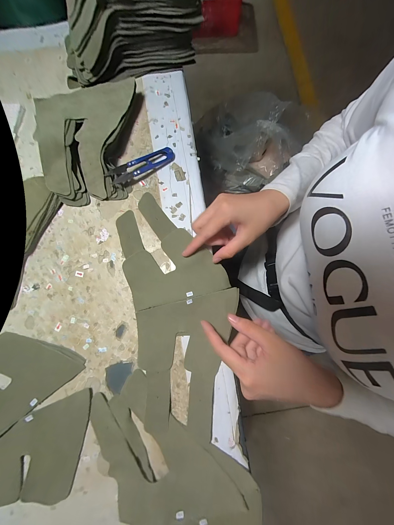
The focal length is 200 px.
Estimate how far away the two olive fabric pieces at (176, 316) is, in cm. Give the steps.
Edge pixels: (152, 196), (188, 430)
Physical size ≈ 31.9 cm
Size in the image = √((188 - 152)² + (430 - 196)²) = 237 px
Distance = focal length × physical size / size in the image = 200 × 31.9 / 237 = 26.9 cm
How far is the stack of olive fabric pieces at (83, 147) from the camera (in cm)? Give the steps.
Edge pixels: (84, 88), (84, 206)
Physical size ≈ 17.3 cm
Size in the image = 206 - 88 = 118 px
Distance = focal length × physical size / size in the image = 200 × 17.3 / 118 = 29.3 cm
